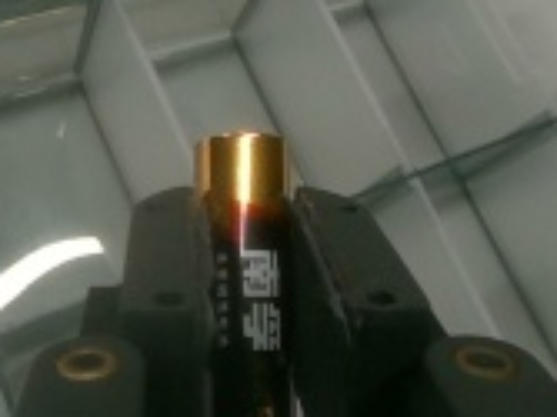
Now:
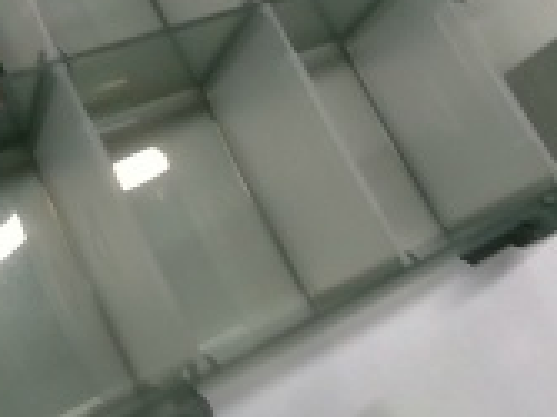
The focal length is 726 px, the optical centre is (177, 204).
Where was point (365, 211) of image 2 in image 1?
hidden
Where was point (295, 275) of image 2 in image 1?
out of view
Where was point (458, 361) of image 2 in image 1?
out of view
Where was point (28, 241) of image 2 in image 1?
hidden
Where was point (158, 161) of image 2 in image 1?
hidden
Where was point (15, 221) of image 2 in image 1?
hidden
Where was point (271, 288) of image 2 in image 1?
out of view
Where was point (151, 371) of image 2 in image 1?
out of view
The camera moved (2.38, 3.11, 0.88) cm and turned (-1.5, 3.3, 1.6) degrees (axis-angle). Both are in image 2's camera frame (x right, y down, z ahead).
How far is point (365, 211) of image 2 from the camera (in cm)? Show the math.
Match in image 1: hidden, so can't triangulate
Depth by eye ~ 14.9 cm
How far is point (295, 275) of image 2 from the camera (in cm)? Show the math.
Match in image 1: out of view, so can't triangulate
Depth by eye ~ 18.1 cm
